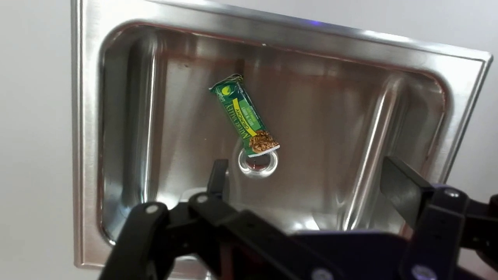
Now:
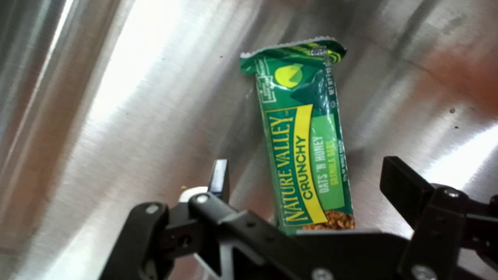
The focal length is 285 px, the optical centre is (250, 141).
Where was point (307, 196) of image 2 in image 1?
[247, 128]
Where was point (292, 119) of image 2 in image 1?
[232, 104]
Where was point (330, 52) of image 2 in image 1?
[237, 77]
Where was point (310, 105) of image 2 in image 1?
[236, 98]
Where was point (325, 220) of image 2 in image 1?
[256, 134]
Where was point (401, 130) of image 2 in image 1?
[276, 94]
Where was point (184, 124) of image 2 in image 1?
[198, 116]
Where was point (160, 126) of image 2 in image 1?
[190, 120]
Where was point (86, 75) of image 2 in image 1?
[158, 110]
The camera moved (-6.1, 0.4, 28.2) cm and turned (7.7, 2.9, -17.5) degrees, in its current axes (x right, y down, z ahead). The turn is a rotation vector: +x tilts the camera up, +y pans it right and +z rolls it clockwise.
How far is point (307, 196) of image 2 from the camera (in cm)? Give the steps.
Match in image 1: (247, 128)
Lens distortion: small
With the camera's turn undone = (247, 128) rotated by (-7.7, -2.9, 17.5) degrees = (231, 163)
Parallax in x = 231 - 307 = -76 px
Pixels from centre = 231 - 250 = -19 px
Depth = (focal length · move right - pixels from centre · move ahead) / parallax = (285 · (-6.1) - (-19) · 28.2) / (-76) = (-1738.5 - (-535.8)) / (-76) = -1202.7 / (-76) = 15.8 cm
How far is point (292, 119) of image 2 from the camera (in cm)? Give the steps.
Match in image 1: (232, 104)
Lens distortion: small
With the camera's turn undone = (232, 104) rotated by (-7.7, -2.9, 17.5) degrees = (224, 136)
Parallax in x = 224 - 292 = -68 px
Pixels from centre = 224 - 250 = -26 px
Depth = (focal length · move right - pixels from centre · move ahead) / parallax = (285 · (-6.1) - (-26) · 28.2) / (-68) = (-1738.5 - (-733.2)) / (-68) = -1005.3 / (-68) = 14.8 cm
